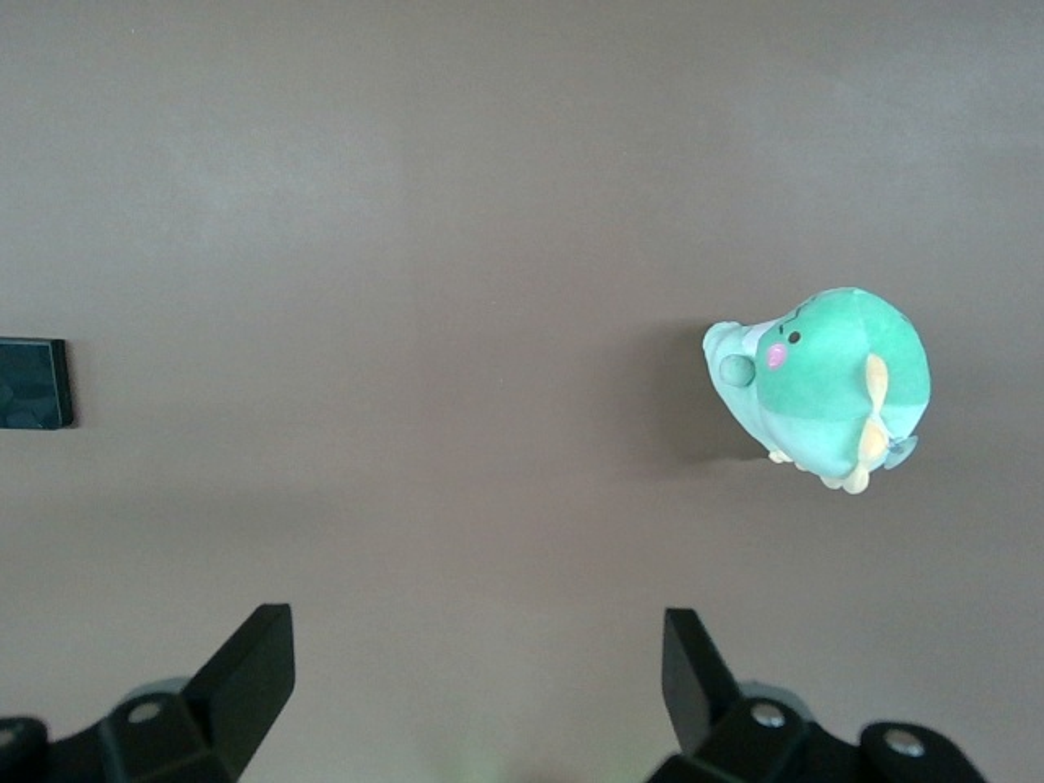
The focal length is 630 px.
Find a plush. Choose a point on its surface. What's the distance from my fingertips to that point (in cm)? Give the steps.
Where the fingertips would meet: at (484, 623), depth ≈ 16.4 cm
Plush: at (827, 382), depth ≈ 38.8 cm
Ahead = object depth - fingertip depth = 38.8 - 16.4 = 22.4 cm
Right of the fingertips ≈ 19.7 cm
Down from the fingertips ≈ -6.7 cm
Straight-line distance = √(ahead² + right² + down²) = √(22.4² + 19.7² + (-6.7)²) = 30.6 cm
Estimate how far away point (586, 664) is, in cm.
63.2
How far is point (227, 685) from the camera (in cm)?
11.6
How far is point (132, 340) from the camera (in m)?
0.574
